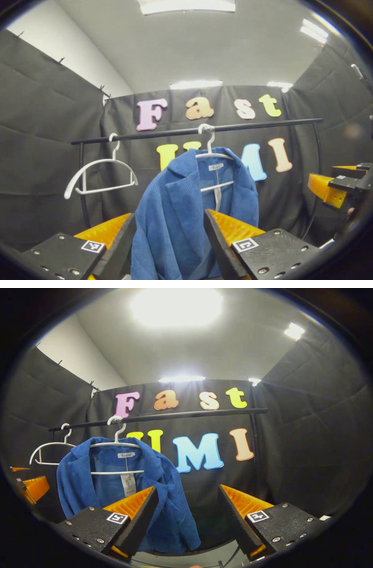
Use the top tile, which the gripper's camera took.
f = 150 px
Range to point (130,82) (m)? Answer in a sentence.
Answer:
Point (130,82) has a depth from the camera of 2.570 m.
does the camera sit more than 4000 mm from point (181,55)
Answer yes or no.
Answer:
no
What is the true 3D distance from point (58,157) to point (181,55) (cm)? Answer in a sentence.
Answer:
The 3D distance between point (58,157) and point (181,55) comes to 228.5 cm.
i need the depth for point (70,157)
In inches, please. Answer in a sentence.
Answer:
From where the picture was taken, point (70,157) is about 28.4 in away.
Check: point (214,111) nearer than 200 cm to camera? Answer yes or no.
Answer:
yes
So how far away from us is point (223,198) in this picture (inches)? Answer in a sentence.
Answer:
The distance from the camera to point (223,198) is 15.4 in.
